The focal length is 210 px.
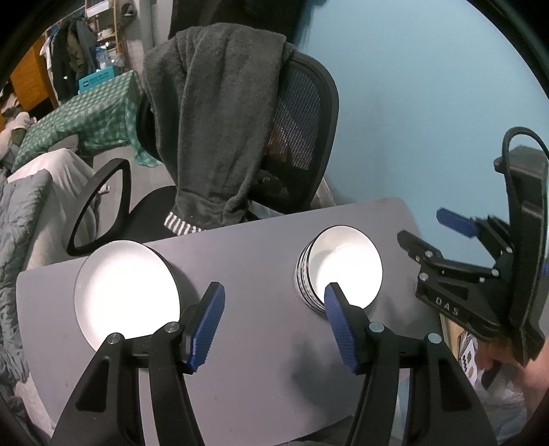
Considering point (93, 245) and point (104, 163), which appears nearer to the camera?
point (93, 245)

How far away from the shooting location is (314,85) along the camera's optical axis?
27.4 centimetres

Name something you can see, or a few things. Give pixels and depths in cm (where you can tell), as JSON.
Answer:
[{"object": "green checked cover", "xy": [85, 113]}, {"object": "grey table", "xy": [260, 260], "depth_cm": 31.9}, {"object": "dark grey towel", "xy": [213, 120], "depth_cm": 35.4}, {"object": "black office chair", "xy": [302, 137], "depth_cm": 33.9}]

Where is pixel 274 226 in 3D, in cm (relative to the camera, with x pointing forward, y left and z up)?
(34.4, -0.2, 0.8)

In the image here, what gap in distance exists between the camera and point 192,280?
28.7cm

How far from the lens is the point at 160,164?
1.094 m

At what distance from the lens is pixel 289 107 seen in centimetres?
32.0

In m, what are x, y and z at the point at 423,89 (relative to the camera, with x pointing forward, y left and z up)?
(0.274, -0.309, 0.291)

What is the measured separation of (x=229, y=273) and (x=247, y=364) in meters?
0.140

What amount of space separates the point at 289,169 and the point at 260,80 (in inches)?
7.04

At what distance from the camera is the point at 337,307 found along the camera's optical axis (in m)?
0.092

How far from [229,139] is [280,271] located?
0.887 ft

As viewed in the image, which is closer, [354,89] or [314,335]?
[314,335]

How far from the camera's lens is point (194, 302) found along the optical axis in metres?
0.276

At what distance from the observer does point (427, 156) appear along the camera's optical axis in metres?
0.337

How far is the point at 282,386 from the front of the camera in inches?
9.93

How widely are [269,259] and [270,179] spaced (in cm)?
19.8

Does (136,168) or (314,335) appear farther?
(136,168)
